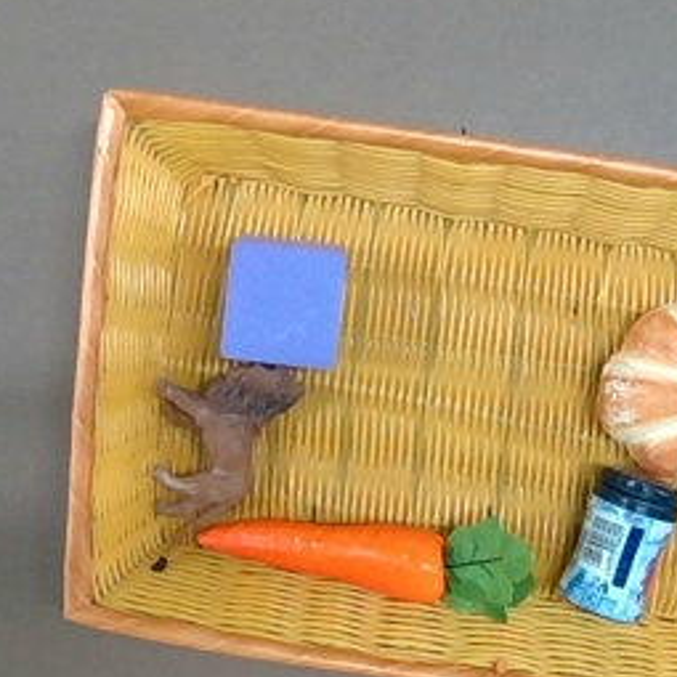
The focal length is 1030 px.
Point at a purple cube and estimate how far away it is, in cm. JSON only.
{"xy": [282, 311], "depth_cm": 52.5}
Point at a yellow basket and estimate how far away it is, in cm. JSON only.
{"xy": [508, 258], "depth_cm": 58.3}
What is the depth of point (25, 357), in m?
0.59
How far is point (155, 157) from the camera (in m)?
0.54
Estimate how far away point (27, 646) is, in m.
0.60
